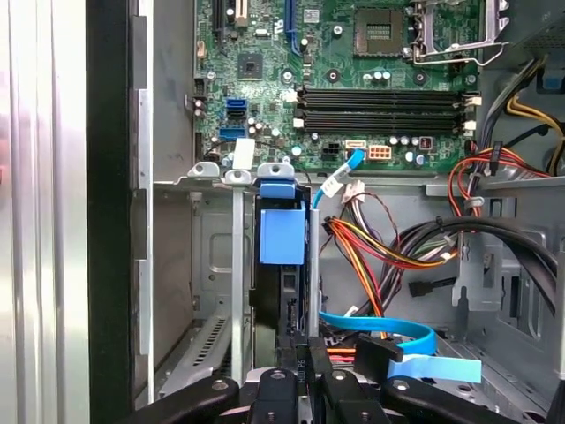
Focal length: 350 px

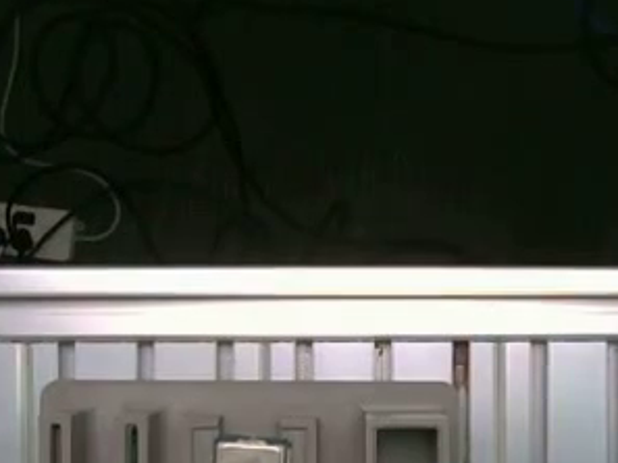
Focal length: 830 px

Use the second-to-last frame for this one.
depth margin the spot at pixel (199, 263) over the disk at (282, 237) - 0.158 meters.
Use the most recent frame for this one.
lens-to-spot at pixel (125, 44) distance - 1.327 meters.
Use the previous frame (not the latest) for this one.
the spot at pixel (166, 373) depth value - 0.217 meters.
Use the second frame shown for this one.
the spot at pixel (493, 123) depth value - 1.260 meters.
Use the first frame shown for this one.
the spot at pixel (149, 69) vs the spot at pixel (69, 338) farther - The spot at pixel (69, 338).
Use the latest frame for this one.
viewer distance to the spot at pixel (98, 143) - 1.313 meters.
